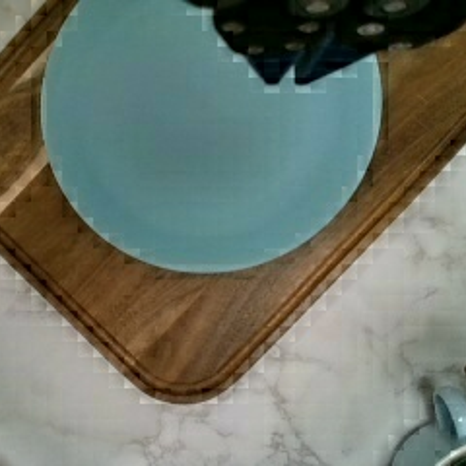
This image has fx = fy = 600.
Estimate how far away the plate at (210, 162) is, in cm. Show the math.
Physical size ≈ 24.6 cm
Opposite edges: (42, 95), (354, 188)
Size in pixels = √((354 - 42)² + (188 - 95)²) = 326 px
Depth = focal length × physical size / size in pixels = 600 × 24.6 / 326 = 45.3 cm
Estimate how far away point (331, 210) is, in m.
0.433
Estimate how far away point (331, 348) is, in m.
0.461
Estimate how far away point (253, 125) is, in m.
0.460
